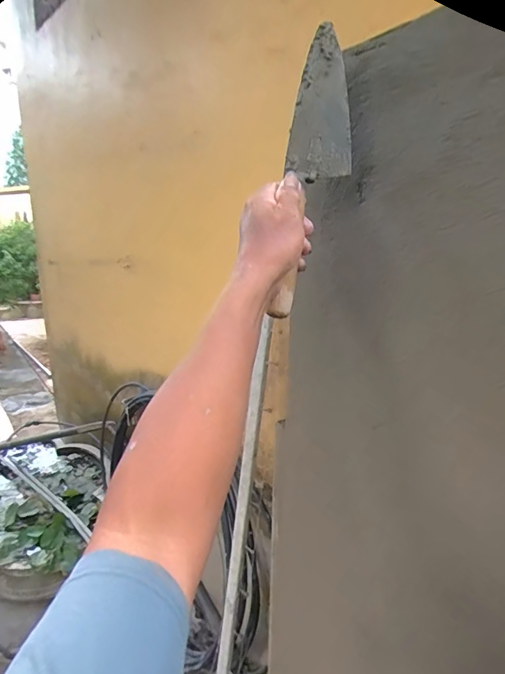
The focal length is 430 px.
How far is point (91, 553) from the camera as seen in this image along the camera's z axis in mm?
279

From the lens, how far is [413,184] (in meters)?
0.449

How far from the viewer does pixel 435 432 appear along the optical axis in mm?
481

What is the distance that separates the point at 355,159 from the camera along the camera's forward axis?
1.661 ft

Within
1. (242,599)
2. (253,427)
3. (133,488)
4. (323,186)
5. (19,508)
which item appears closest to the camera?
(133,488)

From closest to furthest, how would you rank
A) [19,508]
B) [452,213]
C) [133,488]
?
[133,488] < [452,213] < [19,508]

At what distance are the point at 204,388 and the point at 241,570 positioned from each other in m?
1.285

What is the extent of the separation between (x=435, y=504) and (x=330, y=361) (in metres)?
0.227

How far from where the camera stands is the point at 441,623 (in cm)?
51.6

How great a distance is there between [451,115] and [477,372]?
0.246 meters

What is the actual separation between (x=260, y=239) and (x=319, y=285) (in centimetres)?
23.6

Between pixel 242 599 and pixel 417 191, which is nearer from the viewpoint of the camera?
pixel 417 191

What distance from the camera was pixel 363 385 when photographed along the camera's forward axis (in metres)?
0.581

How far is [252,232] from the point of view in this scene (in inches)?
16.09

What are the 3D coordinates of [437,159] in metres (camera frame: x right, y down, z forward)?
(0.181, -0.174, 0.420)

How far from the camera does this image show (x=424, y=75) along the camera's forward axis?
16.62 inches

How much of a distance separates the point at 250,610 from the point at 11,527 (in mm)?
1432

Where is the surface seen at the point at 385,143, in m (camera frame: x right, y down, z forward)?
(0.148, -0.215, 0.477)

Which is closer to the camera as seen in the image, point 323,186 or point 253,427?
point 323,186

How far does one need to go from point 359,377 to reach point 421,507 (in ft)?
0.578

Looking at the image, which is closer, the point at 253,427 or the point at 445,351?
the point at 445,351

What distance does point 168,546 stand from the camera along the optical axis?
0.954 feet

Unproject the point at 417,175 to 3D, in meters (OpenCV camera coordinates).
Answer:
(0.171, -0.166, 0.442)
